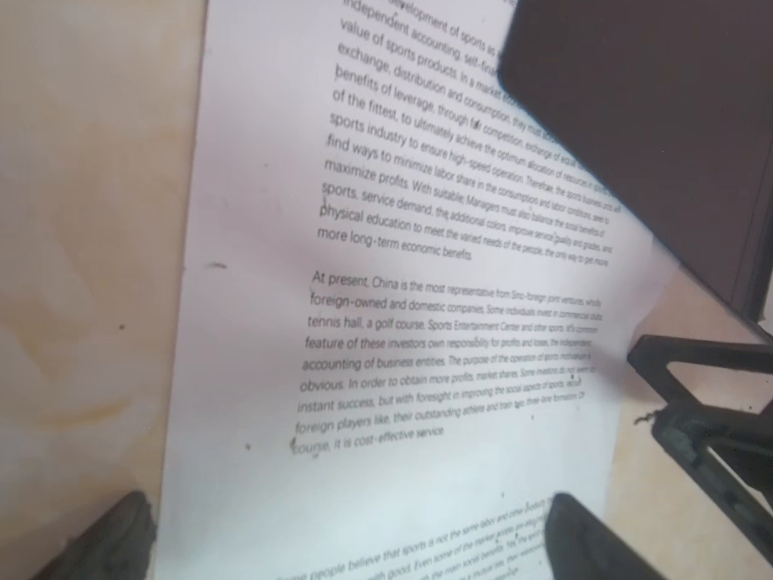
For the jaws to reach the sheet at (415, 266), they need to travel 24 mm right, 32 mm up and 57 mm forward.
